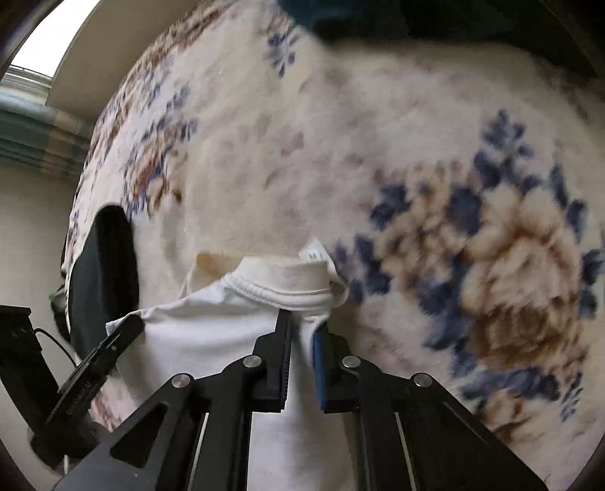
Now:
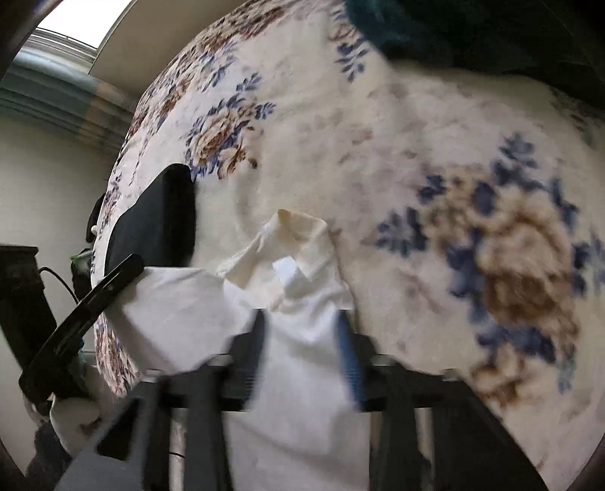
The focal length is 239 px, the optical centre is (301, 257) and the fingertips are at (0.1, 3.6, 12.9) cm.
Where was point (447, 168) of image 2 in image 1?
[410, 172]
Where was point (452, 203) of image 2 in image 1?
[421, 222]
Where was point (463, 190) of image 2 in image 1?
[435, 202]
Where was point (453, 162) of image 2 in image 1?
[418, 162]
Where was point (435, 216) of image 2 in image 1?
[398, 244]
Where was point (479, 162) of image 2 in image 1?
[455, 158]
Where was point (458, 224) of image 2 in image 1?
[432, 251]
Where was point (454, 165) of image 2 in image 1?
[420, 167]
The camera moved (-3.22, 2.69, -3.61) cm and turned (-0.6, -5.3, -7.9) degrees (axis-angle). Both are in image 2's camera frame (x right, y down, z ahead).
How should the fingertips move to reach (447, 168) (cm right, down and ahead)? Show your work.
In image 1: (410, 172)
Lens distortion: too large to triangulate
Estimated depth ≈ 12.7 cm
Right of the camera ≈ 9.6 cm
Down from the camera ≈ -5.9 cm
From the fingertips = (right, down, depth) − fingertips = (9.6, -5.9, 12.7) − (0.1, 3.6, 12.9) = (9.5, -9.5, -0.2) cm
Would the fingertips close on that exact spot? no
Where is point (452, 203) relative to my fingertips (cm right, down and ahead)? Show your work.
In image 1: (421, 222)
Lens distortion: too large to triangulate
Estimated depth ≈ 12.5 cm
Right of the camera ≈ 9.5 cm
Down from the camera ≈ -3.4 cm
From the fingertips = (right, down, depth) − fingertips = (9.5, -3.4, 12.5) − (0.1, 3.6, 12.9) = (9.4, -7.0, -0.4) cm
Would the fingertips close on that exact spot? no
